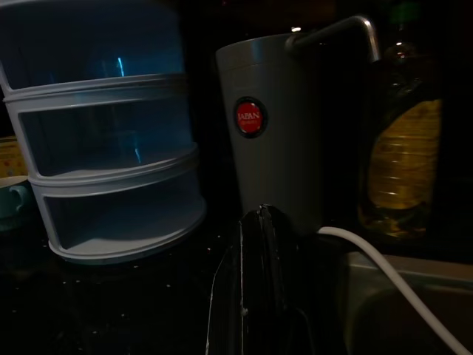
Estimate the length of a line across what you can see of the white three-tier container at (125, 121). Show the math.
Physical size: about 22.5 cm
Edges: (18, 138), (187, 112)
Size in pixels = sqrt((187 - 18)^2 + (138 - 112)^2) = 171 px
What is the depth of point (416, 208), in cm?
36.4
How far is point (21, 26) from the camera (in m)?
0.339
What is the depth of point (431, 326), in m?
0.298
